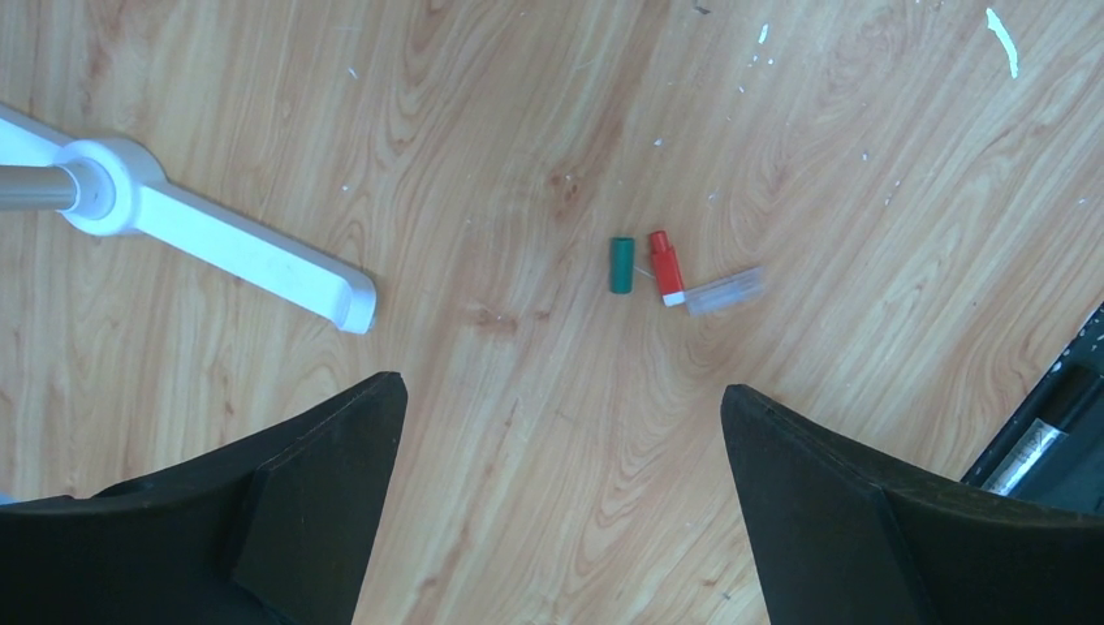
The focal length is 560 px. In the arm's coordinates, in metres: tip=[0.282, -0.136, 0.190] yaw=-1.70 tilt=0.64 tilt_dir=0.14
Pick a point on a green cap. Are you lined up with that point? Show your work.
Green cap: pixel (622, 246)
Where the gripper would land, going straight down: (624, 276)
Gap right in the image ≈ -0.001 m
Gap up in the image ≈ 0.016 m
Image right, in the arm's axes = (cos(yaw), sin(yaw)) = (cos(-1.70), sin(-1.70)) = (-0.129, -0.992)
Image up, in the arm's axes = (-sin(yaw), cos(yaw)) = (0.992, -0.129)
Move = gap right × image right + gap up × image up = -0.001 × (-0.129, -0.992) + 0.016 × (0.992, -0.129) = (0.016, -0.001) m
Goal = tip + move = (0.282, -0.136) + (0.016, -0.001) = (0.298, -0.137) m
Length of the move = √(0.016² + (-0.001)²) = 0.016 m
Lined up (within 0.02 m)? 0.016 < 0.02, so yes
